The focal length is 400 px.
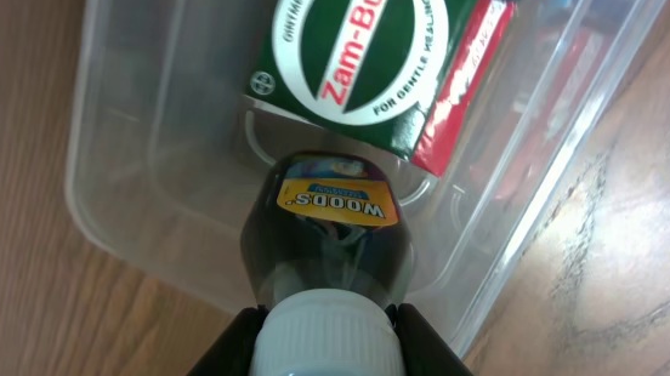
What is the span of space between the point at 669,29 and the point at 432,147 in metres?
0.112

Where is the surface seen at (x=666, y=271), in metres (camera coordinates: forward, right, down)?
(0.189, 0.155, 0.039)

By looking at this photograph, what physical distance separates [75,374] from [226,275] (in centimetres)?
15.8

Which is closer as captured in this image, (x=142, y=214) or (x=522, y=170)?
(x=522, y=170)

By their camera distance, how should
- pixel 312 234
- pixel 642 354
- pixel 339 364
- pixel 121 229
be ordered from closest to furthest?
pixel 339 364
pixel 312 234
pixel 642 354
pixel 121 229

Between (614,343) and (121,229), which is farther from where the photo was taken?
(121,229)

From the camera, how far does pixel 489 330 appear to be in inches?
8.35

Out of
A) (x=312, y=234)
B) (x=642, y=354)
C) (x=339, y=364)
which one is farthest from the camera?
(x=642, y=354)

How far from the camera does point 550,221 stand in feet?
0.634

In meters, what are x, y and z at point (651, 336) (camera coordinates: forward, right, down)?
(0.198, 0.154, 0.073)

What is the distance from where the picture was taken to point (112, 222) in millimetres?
241

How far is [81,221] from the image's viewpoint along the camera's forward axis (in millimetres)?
246

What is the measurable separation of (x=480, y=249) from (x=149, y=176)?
7.43 inches

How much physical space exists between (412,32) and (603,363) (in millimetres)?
194

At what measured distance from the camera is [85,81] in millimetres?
222

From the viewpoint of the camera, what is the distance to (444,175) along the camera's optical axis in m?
0.197

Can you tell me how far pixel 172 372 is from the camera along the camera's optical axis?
0.261 m

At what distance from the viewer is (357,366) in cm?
6.7

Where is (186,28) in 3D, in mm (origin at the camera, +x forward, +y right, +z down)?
(204, -79, -84)

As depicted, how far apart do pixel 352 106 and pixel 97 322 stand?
24.4cm

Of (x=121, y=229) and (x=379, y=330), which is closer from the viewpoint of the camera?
(x=379, y=330)

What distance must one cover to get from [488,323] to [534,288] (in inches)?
1.18

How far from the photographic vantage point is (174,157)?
0.731ft
